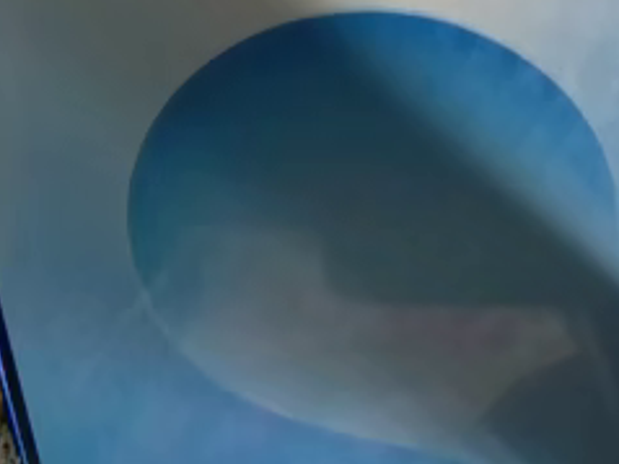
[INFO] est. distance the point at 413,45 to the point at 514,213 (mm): 17
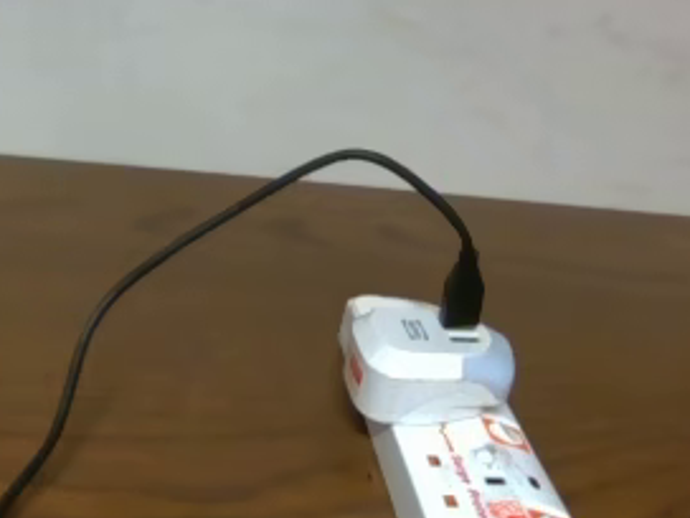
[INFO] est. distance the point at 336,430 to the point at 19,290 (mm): 191
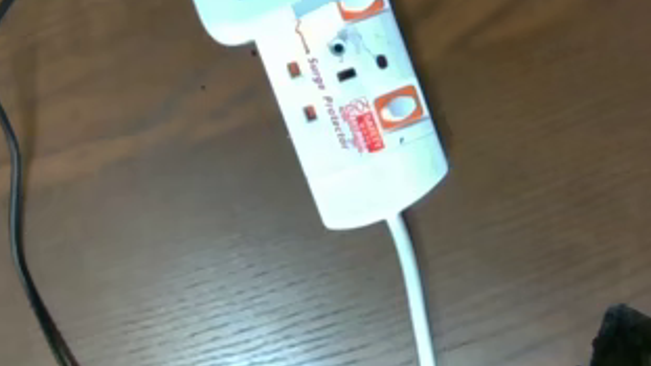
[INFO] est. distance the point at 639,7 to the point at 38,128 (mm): 312
